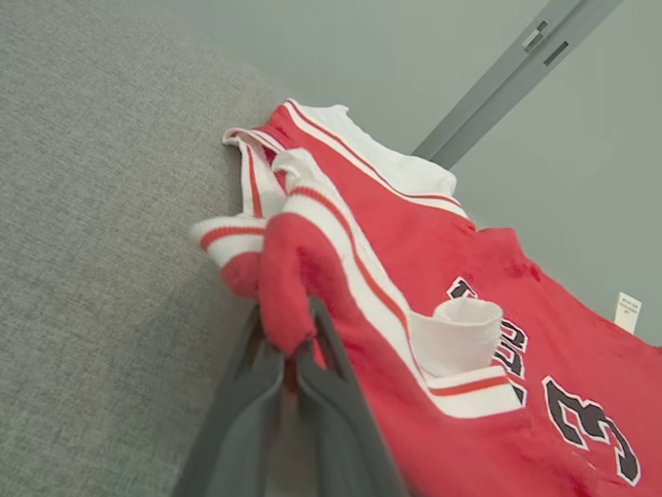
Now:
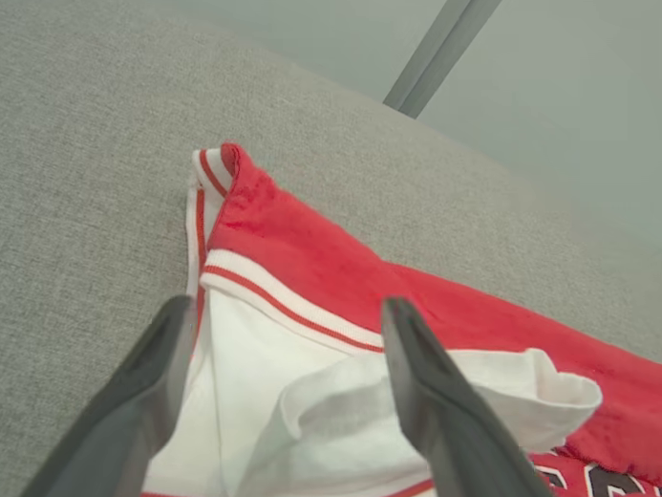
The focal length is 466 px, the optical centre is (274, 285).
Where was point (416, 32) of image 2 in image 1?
[450, 97]
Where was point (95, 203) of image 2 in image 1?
[84, 300]
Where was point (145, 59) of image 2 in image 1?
[172, 104]
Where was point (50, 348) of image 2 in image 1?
out of view
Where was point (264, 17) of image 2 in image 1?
[297, 57]
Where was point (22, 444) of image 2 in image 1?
out of view
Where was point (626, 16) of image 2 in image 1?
out of view
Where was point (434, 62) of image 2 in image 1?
[464, 130]
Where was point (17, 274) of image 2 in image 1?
out of view
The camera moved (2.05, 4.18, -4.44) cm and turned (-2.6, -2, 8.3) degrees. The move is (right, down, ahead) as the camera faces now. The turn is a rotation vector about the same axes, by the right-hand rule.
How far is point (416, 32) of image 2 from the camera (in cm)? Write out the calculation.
Match in image 1: (450, 97)
Lens distortion: small
Corrected for the turn = (450, 97) rotated by (2.6, 2, -8.3) degrees = (441, 44)
Disparity in x = 441 - 416 = 25 px
Pixels from centre = 441 - 274 = 167 px
Depth = (focal length * move right - pixels from centre * move ahead) / disparity = (466 * 2.05 - 167 * (-4.44)) / 25 = (955.3 - (-741.48)) / 25 = 1696.78 / 25 = 67.9 cm
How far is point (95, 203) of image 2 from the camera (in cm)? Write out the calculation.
Match in image 1: (84, 300)
Lens distortion: small
Corrected for the turn = (84, 300) rotated by (2.6, 2, -8.3) degrees = (106, 305)
Disparity in y = 305 - 203 = 102 px
Pixels from centre = 305 - 285 = 20 px
Depth = (focal length * move down - pixels from centre * move ahead) / disparity = (466 * 4.18 - 20 * (-4.44)) / 102 = (1947.88 - (-88.8)) / 102 = 2036.68 / 102 = 20.0 cm
